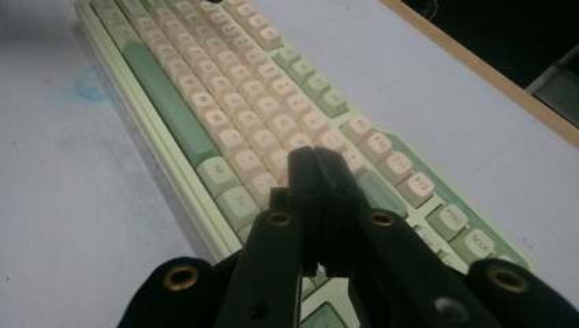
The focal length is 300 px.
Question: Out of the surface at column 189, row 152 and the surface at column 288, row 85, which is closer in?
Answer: the surface at column 189, row 152

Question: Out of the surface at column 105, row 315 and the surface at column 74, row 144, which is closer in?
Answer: the surface at column 105, row 315

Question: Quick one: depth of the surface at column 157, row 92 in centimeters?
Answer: approximately 19.6 cm

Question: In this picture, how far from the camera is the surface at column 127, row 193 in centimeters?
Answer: approximately 18.0 cm

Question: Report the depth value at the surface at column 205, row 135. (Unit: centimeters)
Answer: approximately 18.4 cm

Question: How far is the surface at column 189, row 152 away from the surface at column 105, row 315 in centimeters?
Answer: approximately 9.2 cm

